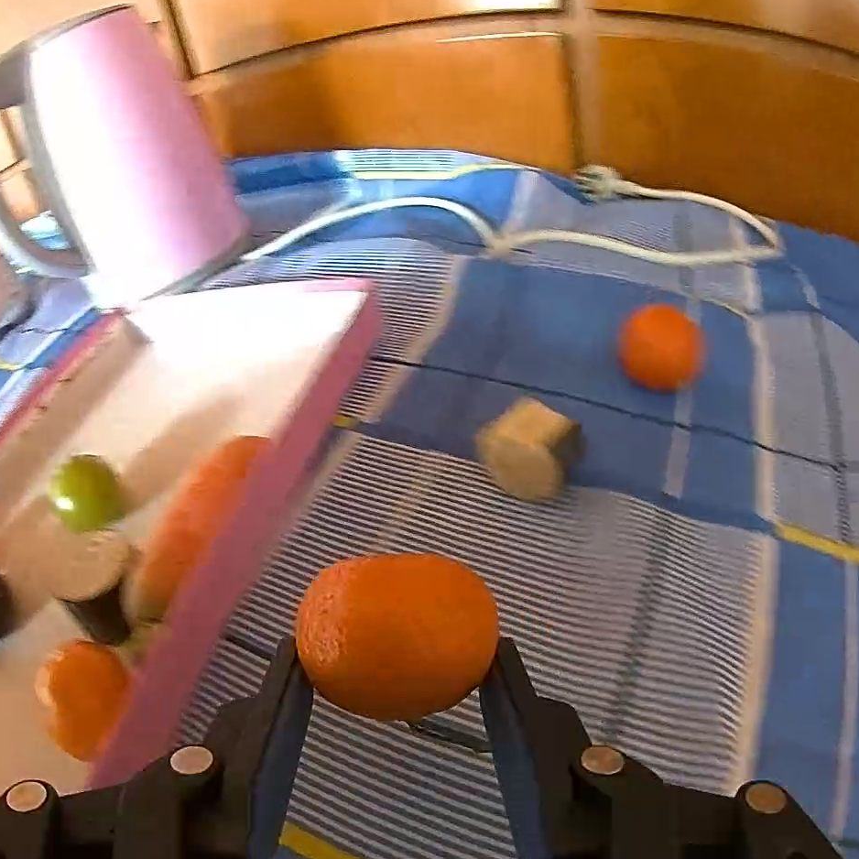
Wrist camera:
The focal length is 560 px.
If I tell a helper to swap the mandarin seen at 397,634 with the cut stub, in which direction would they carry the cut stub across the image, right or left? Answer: left
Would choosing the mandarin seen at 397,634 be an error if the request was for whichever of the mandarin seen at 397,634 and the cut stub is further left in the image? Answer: no
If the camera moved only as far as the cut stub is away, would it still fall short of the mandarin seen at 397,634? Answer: no
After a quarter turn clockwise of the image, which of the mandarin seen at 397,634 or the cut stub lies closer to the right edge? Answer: the cut stub
